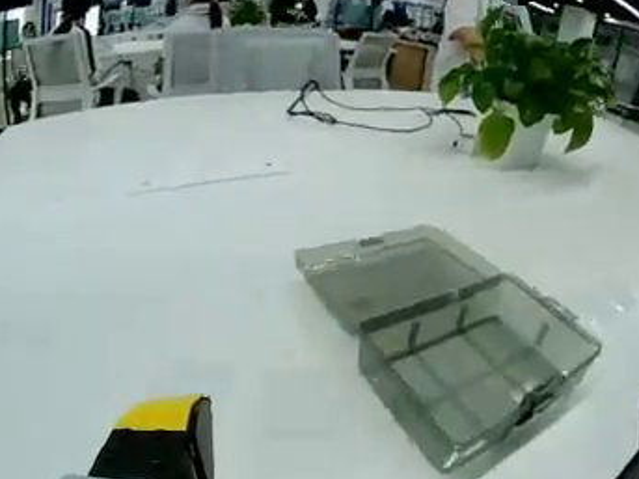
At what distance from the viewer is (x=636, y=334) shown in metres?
0.301

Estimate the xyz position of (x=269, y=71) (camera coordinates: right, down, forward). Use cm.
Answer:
(-18.0, -51.5, 115.4)

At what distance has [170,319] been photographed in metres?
0.324

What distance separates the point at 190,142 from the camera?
2.312 feet

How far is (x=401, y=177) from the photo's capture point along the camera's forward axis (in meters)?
0.607

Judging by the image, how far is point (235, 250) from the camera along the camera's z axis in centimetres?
41.5

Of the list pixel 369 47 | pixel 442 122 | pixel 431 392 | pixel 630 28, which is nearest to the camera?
pixel 431 392

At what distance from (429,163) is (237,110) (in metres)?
0.497

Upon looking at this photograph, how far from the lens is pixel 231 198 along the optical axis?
516mm

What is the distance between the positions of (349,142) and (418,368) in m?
0.541

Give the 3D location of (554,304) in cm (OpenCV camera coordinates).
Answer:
(19.5, 5.8, 28.6)

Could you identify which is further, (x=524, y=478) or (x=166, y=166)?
(x=166, y=166)

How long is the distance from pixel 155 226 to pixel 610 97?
2.665 ft

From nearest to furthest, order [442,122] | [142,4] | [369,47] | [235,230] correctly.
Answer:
1. [235,230]
2. [442,122]
3. [369,47]
4. [142,4]

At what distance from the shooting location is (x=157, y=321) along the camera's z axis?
1.050ft

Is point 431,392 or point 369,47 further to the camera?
point 369,47

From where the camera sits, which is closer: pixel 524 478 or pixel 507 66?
pixel 524 478

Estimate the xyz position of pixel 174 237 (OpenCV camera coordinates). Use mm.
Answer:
(-168, -1, 431)

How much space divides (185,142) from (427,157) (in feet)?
1.512

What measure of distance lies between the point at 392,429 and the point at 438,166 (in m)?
0.524

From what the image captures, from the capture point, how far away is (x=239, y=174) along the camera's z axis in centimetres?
58.5

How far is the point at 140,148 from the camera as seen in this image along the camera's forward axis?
0.673 metres
